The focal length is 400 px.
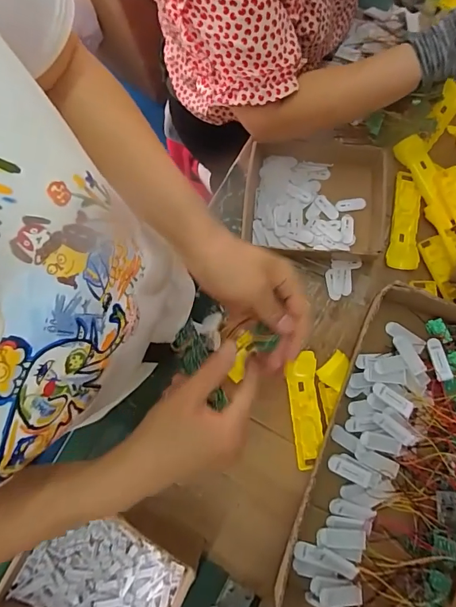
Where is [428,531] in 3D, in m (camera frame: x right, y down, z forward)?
(0.264, 0.291, 0.535)

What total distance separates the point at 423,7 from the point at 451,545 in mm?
706

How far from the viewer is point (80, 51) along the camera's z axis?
13.02 inches

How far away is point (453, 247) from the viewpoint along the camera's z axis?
1.930 ft

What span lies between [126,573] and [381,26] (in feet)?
3.077

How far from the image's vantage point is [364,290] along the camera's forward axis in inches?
24.45

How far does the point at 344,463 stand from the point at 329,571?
0.416 ft

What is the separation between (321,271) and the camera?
0.630m

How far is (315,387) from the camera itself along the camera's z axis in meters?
0.613

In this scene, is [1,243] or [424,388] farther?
[424,388]

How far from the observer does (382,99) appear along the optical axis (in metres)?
0.463

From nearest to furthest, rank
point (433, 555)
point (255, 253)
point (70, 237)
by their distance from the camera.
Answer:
1. point (70, 237)
2. point (255, 253)
3. point (433, 555)

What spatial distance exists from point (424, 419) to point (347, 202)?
33.9 centimetres

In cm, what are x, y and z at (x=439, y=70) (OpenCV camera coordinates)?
(27.1, -29.9, 44.9)

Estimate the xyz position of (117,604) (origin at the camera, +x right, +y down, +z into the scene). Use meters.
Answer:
(-0.136, 0.383, 0.601)

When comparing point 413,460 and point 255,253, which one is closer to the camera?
point 255,253

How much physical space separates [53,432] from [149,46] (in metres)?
1.021

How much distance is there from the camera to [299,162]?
2.081 feet

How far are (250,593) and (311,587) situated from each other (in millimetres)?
108

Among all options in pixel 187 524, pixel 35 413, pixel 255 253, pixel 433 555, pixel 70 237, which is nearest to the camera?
pixel 70 237

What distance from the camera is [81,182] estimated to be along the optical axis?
9.14 inches

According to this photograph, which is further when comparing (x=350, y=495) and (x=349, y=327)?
(x=349, y=327)

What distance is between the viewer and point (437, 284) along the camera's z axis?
59.9 cm
